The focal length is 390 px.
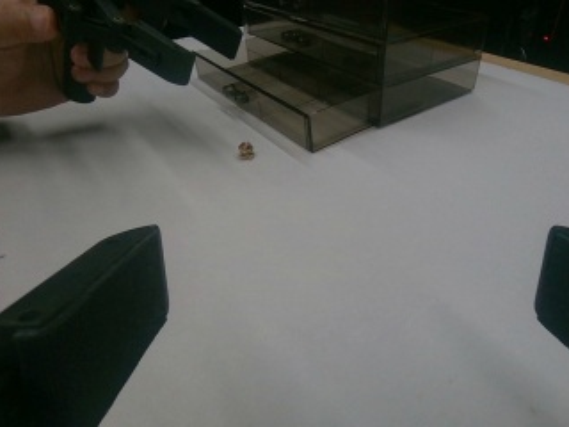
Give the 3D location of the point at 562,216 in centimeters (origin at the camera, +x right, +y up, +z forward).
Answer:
(16.7, -0.2, 22.1)

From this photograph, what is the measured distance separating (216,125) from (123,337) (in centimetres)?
29.6

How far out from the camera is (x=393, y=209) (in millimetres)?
239

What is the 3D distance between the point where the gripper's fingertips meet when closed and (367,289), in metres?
0.088

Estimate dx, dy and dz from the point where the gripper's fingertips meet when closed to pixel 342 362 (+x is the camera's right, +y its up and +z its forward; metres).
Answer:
(0.008, -0.056, 0.049)

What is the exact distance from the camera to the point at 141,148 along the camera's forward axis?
325 millimetres

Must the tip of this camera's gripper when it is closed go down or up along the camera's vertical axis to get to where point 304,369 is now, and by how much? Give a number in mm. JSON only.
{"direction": "down", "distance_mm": 58}

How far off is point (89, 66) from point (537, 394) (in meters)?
0.350

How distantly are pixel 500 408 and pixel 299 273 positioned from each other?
0.105 meters

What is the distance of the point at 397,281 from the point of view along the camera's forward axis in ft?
0.630

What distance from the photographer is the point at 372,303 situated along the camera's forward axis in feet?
0.600

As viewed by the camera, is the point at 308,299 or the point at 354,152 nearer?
the point at 308,299

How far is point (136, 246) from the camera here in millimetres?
81

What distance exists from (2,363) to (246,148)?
25.6 cm

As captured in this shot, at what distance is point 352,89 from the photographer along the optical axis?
33.5 cm

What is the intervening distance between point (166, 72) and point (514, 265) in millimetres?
238

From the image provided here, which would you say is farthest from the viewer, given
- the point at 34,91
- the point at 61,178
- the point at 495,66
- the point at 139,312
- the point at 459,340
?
the point at 495,66

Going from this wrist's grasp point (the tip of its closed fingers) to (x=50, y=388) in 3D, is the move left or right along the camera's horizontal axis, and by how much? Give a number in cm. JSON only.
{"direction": "left", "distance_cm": 5.0}

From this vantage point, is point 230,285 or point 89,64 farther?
point 89,64

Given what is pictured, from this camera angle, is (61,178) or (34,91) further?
(34,91)

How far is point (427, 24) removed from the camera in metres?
0.302

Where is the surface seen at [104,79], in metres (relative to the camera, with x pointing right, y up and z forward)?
(-0.145, 0.108, 0.319)

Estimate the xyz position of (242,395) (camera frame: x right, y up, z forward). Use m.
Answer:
(-0.016, -0.072, 0.153)

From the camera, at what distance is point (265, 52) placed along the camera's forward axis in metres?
0.433

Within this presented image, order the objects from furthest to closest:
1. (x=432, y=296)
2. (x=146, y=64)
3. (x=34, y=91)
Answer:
(x=34, y=91)
(x=146, y=64)
(x=432, y=296)

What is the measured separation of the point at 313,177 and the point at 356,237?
0.070 meters

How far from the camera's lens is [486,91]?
1.234 ft
